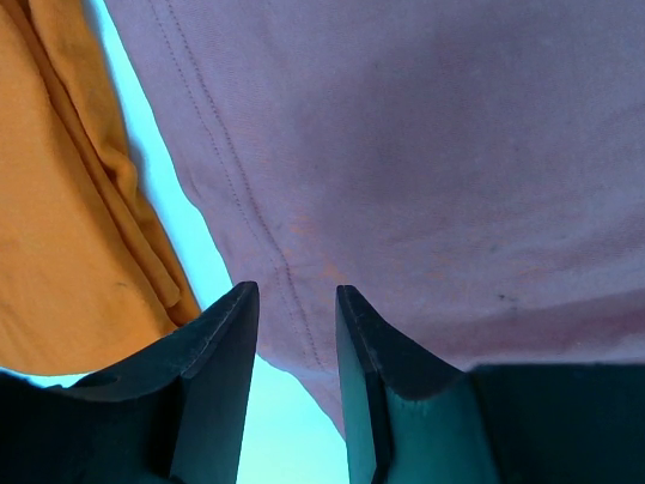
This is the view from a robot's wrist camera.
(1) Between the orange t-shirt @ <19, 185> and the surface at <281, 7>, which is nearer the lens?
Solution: surface at <281, 7>
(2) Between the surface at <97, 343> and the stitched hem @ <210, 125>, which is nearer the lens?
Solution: stitched hem @ <210, 125>
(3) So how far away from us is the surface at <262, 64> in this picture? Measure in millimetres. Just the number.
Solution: 167
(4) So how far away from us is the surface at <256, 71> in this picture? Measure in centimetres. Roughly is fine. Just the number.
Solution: 17
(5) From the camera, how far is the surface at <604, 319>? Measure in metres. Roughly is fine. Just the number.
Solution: 0.18
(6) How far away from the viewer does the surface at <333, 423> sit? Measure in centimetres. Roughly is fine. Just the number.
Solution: 25
